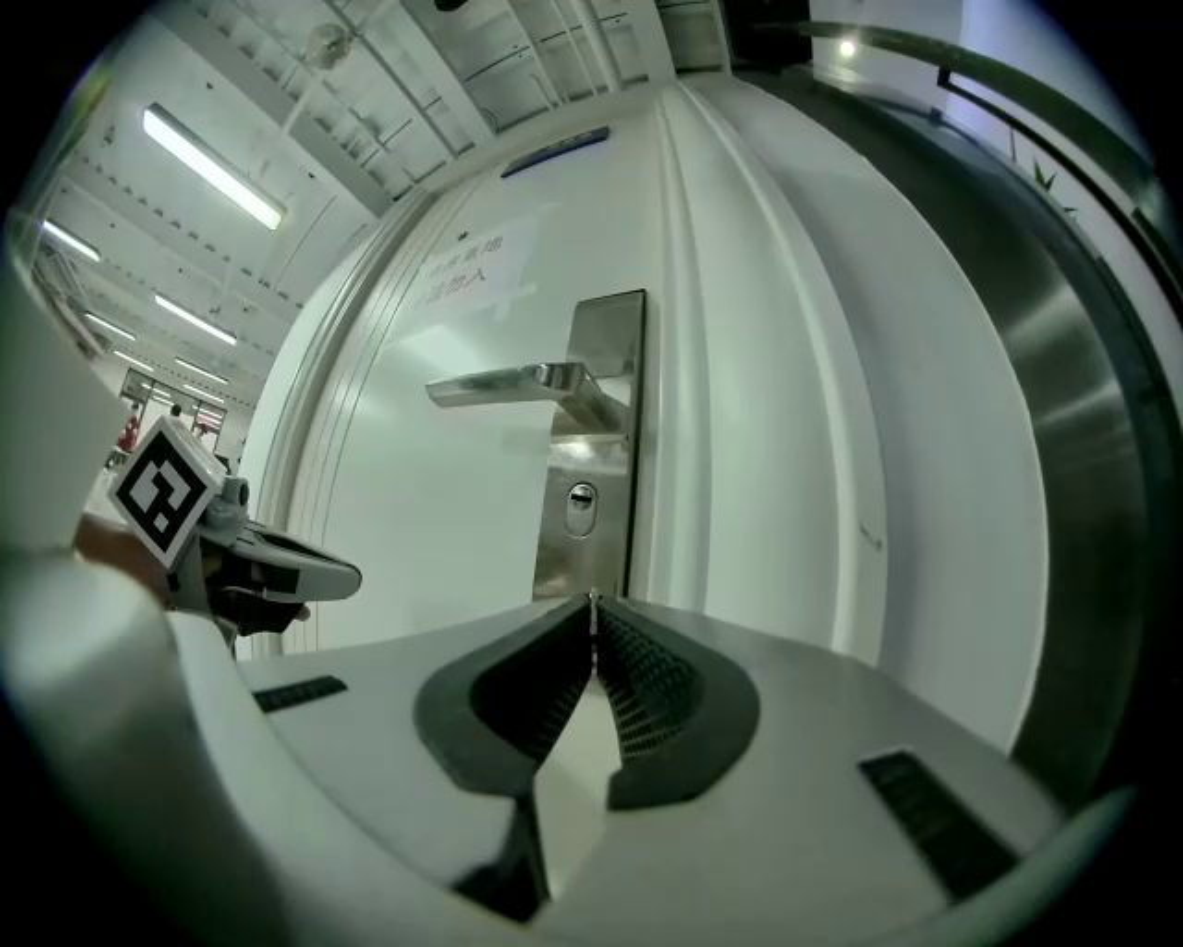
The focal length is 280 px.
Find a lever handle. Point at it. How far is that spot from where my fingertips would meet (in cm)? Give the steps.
Where the fingertips would meet: pixel (577, 598), depth ≈ 10.7 cm
Lever handle: pixel (564, 383), depth ≈ 16.9 cm
Ahead = object depth - fingertip depth = 16.9 - 10.7 = 6.2 cm
Right of the fingertips ≈ -1.2 cm
Down from the fingertips ≈ -10.5 cm
Straight-line distance = sqrt(ahead^2 + right^2 + down^2) = sqrt(6.2^2 + (-1.2)^2 + (-10.5)^2) = 12.3 cm
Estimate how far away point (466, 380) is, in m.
0.188
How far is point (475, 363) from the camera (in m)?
0.302
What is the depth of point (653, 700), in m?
0.070
